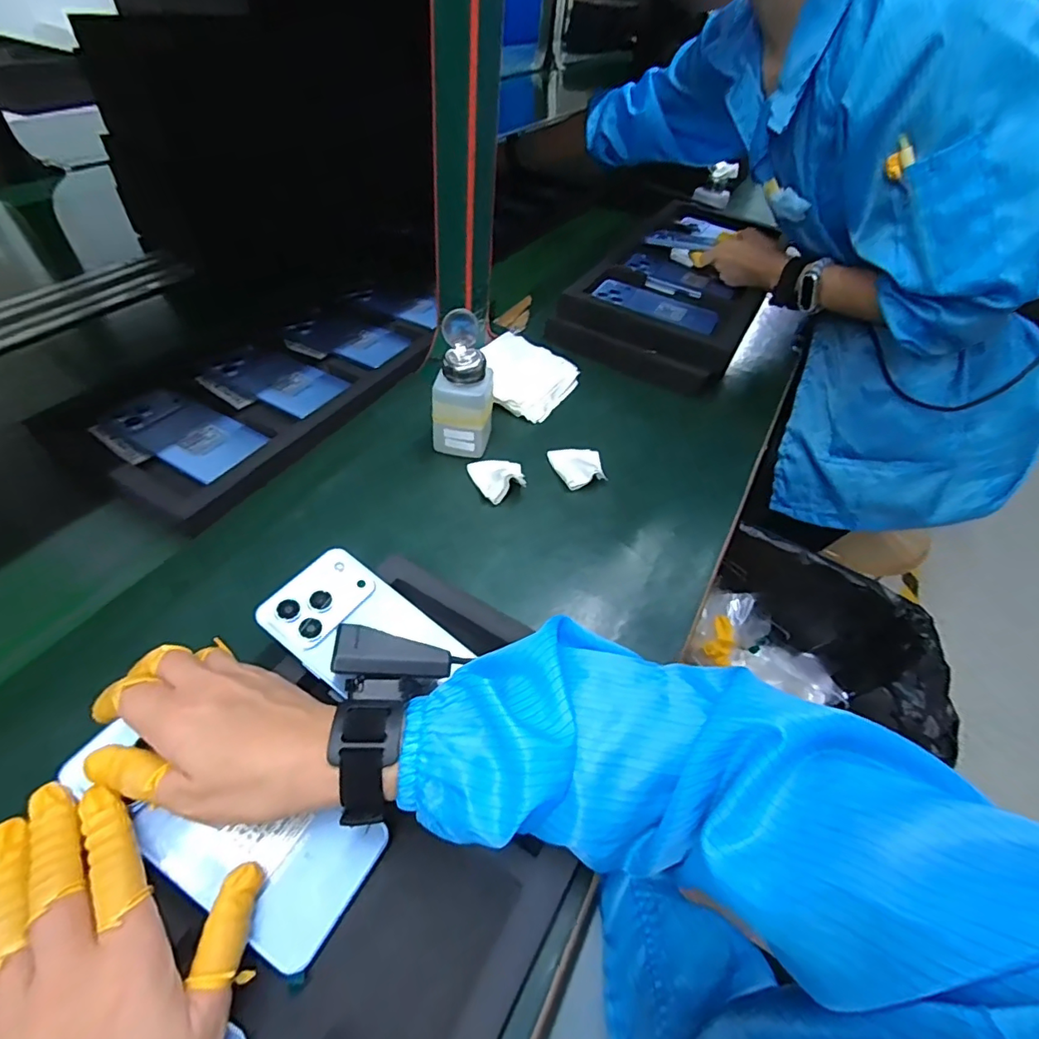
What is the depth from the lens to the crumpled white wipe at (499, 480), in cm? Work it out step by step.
Edges: (471, 480), (526, 480)
Real size across the line of sight ~ 5.3 cm
Size in the image = 526 - 471 = 55 px
Focal length ~ 530 px
Depth = focal length * real size / size in the image = 530 * 5.3 / 55 = 51.1 cm
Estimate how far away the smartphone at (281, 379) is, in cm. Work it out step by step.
Edges: (204, 370), (341, 394)
Real size across the line of sight ~ 15.5 cm
Size in the image = sqrt((341 - 204)**2 + (394 - 370)**2) = 139 px
Depth = focal length * real size / size in the image = 530 * 15.5 / 139 = 59.1 cm
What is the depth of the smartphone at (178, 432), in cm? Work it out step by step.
Edges: (90, 428), (266, 442)
Real size across the line of sight ~ 17.4 cm
Size in the image = sqrt((266 - 90)**2 + (442 - 428)**2) = 177 px
Depth = focal length * real size / size in the image = 530 * 17.4 / 177 = 52.1 cm
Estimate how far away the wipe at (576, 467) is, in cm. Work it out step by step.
Edges: (551, 468), (603, 468)
Real size across the line of sight ~ 5.1 cm
Size in the image = 603 - 551 = 52 px
Depth = focal length * real size / size in the image = 530 * 5.1 / 52 = 52.0 cm
